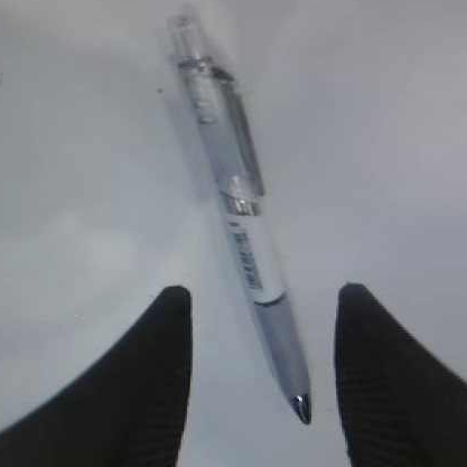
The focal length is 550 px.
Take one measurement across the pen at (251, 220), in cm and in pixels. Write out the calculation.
True size ≈ 14.6 cm
Edges: (188, 16), (311, 414)
Size in pixels = sqrt((311 - 188)^2 + (414 - 16)^2) = 417 px
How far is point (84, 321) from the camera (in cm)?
19.5
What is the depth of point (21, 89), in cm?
17.0
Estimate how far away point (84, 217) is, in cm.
18.4
